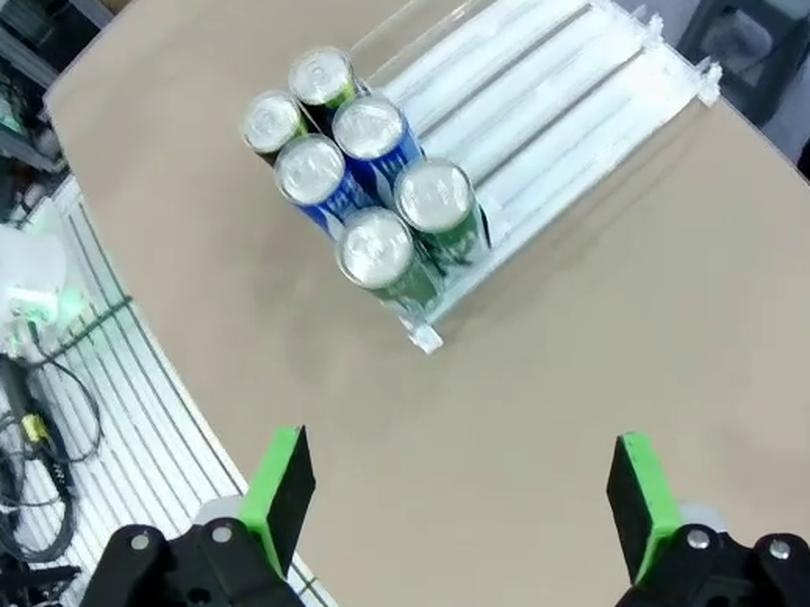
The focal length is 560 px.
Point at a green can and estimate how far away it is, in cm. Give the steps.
Pixel: (380, 257)
Edge pixels: (363, 289), (413, 239)
Apparent span = √((413 - 363)² + (289 - 239)²) = 71 px
Real span ≈ 4.6 cm
Depth = focal length · real span / apparent span = 560 · 4.6 / 71 = 36.3 cm
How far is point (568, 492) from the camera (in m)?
0.45
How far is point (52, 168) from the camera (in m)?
1.70
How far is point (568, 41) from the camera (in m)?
0.53
